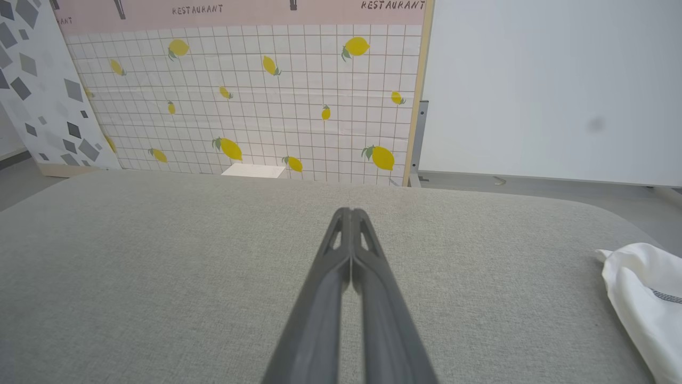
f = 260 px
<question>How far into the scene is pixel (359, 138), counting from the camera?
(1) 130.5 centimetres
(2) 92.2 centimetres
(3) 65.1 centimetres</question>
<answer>2</answer>
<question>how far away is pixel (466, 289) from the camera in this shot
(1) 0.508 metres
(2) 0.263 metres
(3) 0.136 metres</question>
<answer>2</answer>
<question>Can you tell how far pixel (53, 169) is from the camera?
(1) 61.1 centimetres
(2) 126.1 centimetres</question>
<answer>2</answer>
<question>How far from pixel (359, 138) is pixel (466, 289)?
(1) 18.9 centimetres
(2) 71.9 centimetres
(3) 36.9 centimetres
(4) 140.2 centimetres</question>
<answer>2</answer>
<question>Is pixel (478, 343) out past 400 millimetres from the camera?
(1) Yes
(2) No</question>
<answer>2</answer>
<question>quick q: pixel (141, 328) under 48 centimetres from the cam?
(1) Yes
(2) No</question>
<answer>1</answer>
